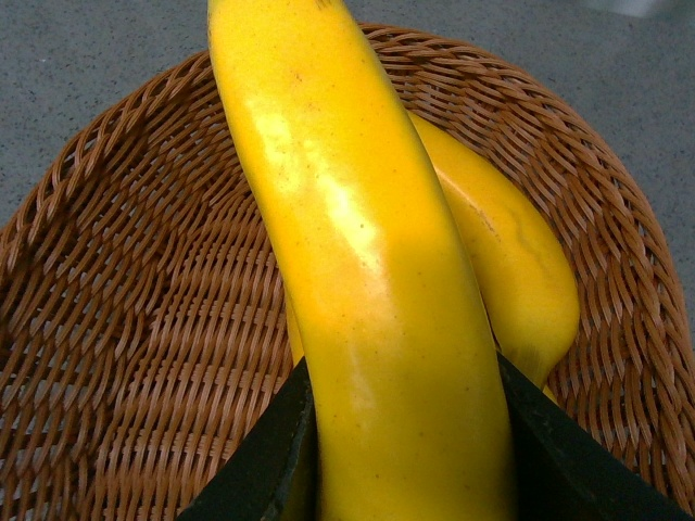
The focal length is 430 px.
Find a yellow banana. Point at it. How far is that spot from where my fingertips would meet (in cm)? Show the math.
Where the fingertips would meet: pixel (381, 362), depth ≈ 10.0 cm
Yellow banana: pixel (358, 239), depth ≈ 7.3 cm
Ahead = object depth - fingertip depth = 7.3 - 10.0 = -2.7 cm
Right of the fingertips ≈ -0.6 cm
Down from the fingertips ≈ -2.7 cm
Straight-line distance = √(ahead² + right² + down²) = √((-2.7)² + (-0.6)² + (-2.7)²) = 3.9 cm
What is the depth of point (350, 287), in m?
0.073
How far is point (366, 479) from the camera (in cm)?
7.0
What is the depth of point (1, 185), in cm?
24.6
